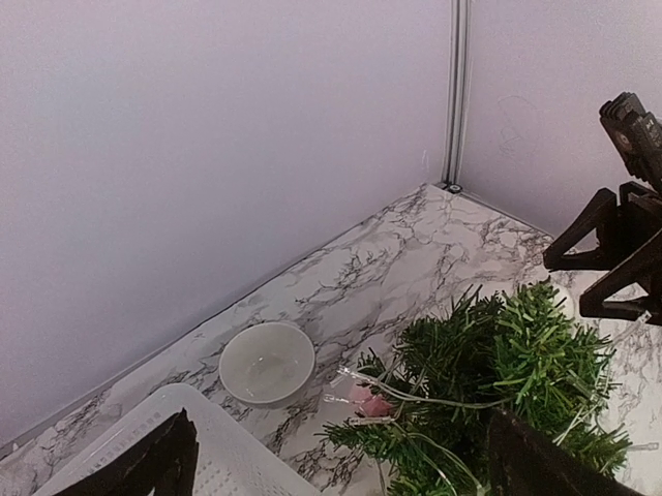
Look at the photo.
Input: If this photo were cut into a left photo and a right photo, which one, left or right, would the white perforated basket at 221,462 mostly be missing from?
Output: Right
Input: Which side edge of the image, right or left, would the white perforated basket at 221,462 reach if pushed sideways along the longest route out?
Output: Right
